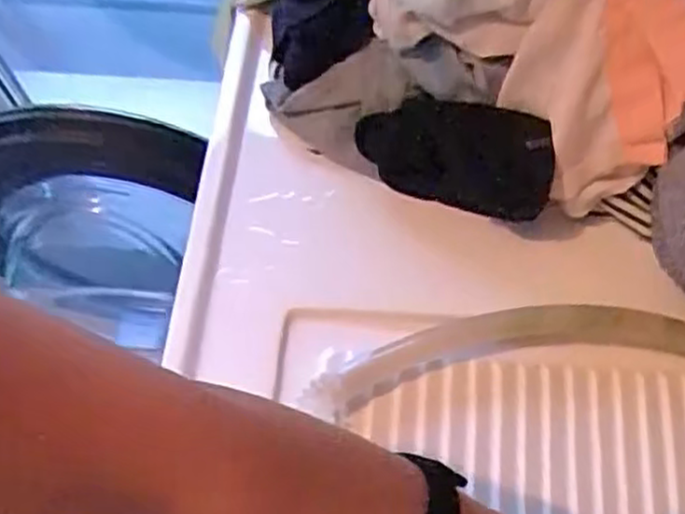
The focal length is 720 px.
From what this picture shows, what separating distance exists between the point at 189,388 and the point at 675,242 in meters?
0.32

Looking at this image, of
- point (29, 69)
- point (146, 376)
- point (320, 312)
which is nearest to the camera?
point (146, 376)

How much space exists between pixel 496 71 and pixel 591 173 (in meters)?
0.10

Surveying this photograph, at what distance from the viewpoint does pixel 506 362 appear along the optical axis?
1.634 ft

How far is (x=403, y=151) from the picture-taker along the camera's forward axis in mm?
560

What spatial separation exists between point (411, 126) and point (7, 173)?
1.981ft

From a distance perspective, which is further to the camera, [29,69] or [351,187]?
[29,69]

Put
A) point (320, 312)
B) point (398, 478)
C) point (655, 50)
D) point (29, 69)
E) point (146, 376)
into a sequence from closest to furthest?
point (146, 376)
point (398, 478)
point (655, 50)
point (320, 312)
point (29, 69)

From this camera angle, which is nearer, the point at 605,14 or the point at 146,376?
the point at 146,376

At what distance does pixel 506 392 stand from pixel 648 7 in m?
0.27

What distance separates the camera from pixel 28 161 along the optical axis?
95.5cm

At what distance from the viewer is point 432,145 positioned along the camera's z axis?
0.55 metres

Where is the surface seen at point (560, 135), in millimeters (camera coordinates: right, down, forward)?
(153, -84, 501)

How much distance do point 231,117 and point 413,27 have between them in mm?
376

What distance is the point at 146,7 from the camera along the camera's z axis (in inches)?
59.09

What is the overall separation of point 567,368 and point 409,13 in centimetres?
26.6

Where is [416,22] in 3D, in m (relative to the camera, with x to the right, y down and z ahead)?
(0.053, -0.154, 0.510)

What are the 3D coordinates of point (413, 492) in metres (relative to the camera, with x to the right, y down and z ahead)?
(0.032, 0.107, 0.316)

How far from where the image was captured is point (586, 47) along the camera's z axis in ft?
1.55

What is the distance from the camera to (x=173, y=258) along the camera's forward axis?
987 millimetres

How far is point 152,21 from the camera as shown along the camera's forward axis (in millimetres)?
1511

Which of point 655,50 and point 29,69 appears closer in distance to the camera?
point 655,50

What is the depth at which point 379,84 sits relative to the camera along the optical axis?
55.8 centimetres
